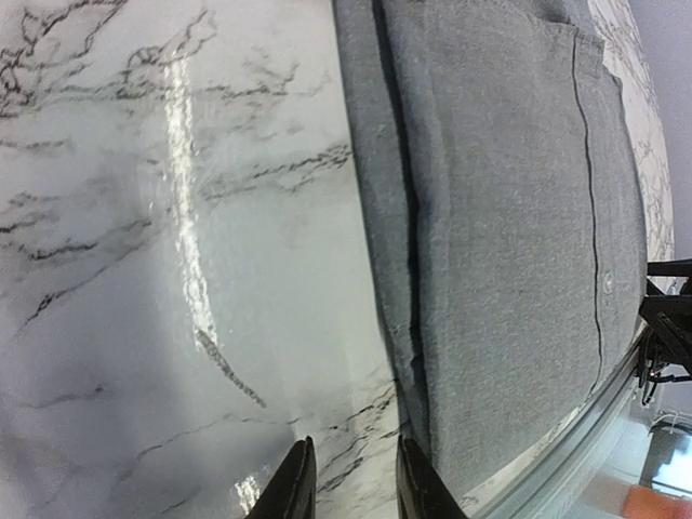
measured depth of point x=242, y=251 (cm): 9.1
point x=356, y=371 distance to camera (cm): 11.1
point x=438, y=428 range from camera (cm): 12.5
